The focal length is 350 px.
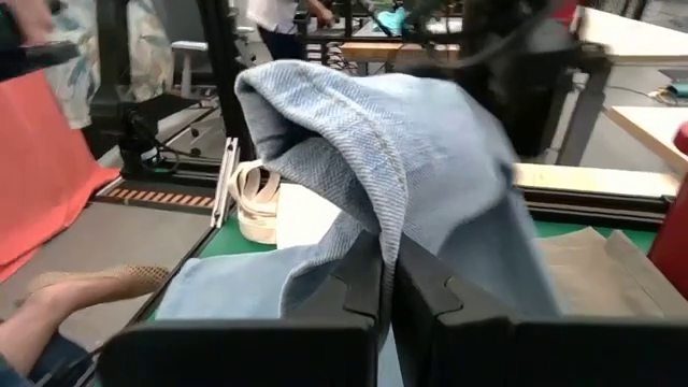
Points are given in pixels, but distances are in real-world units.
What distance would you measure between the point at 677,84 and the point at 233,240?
4388 mm

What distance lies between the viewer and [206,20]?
0.514m

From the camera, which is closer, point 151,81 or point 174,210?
point 174,210

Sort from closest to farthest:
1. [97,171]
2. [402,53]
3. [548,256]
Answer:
[548,256]
[402,53]
[97,171]

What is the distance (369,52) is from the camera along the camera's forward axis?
1.843 m

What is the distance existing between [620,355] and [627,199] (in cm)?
67.3

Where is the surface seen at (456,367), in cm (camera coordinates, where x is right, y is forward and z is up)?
(1.8, 5.4, -2.7)

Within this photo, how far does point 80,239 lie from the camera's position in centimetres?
202.1

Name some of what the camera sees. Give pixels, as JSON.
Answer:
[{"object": "leg", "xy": [372, 219]}]

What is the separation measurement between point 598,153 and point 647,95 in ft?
4.845

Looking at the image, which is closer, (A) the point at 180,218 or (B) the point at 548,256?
(B) the point at 548,256

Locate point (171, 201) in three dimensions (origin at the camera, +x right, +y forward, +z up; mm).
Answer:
(-1140, 2313, -64)

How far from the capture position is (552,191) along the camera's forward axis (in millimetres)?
582

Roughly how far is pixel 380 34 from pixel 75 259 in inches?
81.63

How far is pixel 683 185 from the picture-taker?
341 mm

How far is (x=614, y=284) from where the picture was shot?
32.8 centimetres

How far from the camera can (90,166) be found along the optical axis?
2546mm

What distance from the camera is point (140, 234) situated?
6.700 feet
